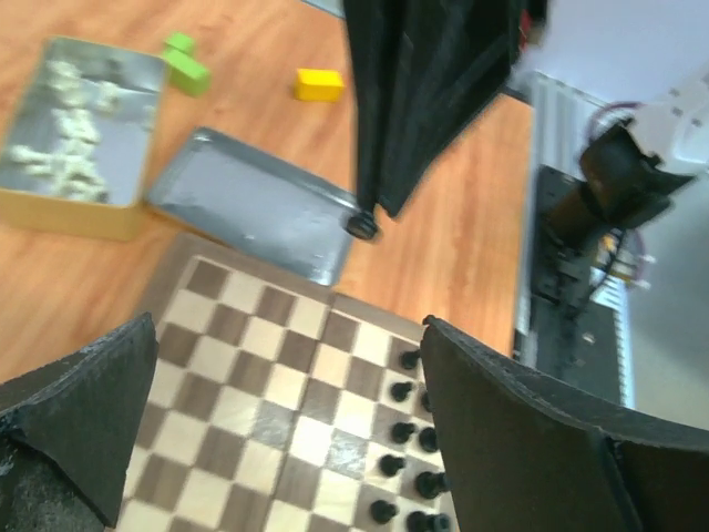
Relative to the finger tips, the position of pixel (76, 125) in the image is higher.
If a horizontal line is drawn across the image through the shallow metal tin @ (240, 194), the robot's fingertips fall below it.
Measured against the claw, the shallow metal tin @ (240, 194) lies left.
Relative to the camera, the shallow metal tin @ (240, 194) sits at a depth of 47.4 centimetres.
